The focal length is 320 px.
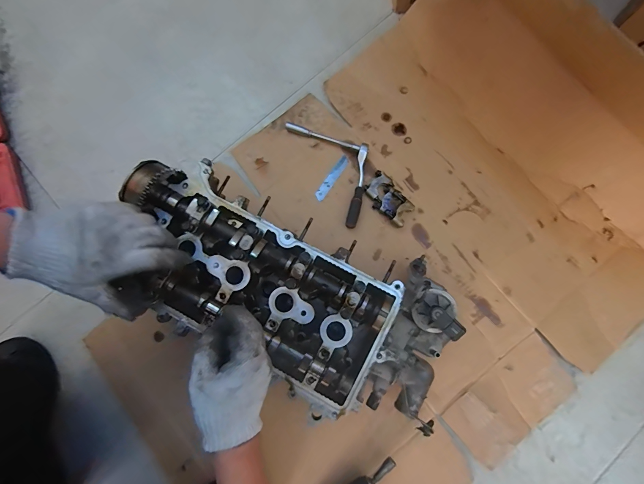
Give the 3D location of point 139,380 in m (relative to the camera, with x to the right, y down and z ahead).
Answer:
(-0.295, 0.223, 0.520)

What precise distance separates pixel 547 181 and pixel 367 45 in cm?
42.2

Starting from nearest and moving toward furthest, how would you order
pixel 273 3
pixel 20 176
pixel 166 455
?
pixel 166 455 → pixel 20 176 → pixel 273 3

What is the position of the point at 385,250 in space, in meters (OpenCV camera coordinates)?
(0.109, 0.015, 0.554)

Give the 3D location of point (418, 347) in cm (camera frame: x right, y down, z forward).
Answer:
(13.8, 15.0, 45.6)

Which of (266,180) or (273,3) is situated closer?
(266,180)

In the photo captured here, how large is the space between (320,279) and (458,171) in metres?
0.34

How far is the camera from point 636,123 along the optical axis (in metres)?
0.49

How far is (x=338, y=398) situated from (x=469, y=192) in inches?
15.98

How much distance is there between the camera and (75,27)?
650mm

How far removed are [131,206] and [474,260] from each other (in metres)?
0.52

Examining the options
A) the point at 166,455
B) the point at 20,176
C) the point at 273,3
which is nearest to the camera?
the point at 166,455

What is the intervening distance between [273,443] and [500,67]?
737 millimetres

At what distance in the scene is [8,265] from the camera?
30.8 centimetres

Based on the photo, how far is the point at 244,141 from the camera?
60.9 cm

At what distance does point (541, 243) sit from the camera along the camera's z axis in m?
0.55

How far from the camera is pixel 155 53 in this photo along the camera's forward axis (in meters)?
0.62

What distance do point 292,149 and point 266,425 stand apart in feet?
1.56

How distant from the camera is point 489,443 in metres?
0.49

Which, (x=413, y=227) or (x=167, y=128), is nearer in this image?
(x=413, y=227)

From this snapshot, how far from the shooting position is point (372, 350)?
1.322 feet

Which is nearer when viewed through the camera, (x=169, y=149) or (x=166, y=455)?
(x=166, y=455)

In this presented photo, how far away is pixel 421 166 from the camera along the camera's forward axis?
58.0 centimetres
